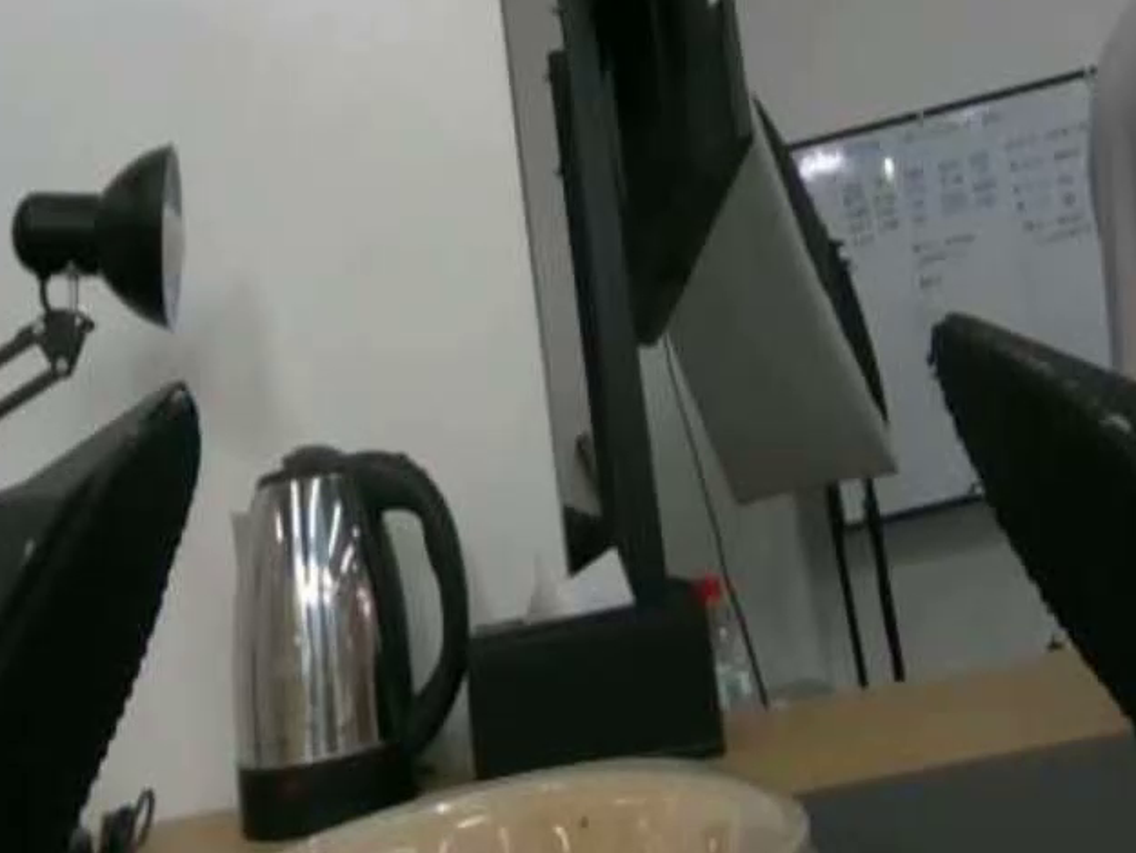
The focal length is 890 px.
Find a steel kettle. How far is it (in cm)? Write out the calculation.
Location: (333, 719)
Edges: (235, 643), (466, 643)
Span in pixels = 466 − 235 = 231 px
Physical span ≈ 19.4 cm
Distance = focal length × physical span / span in pixels = 890 × 19.4 / 231 = 74.7 cm
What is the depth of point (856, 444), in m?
1.860
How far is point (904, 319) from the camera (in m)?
2.734
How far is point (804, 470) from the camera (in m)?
2.000
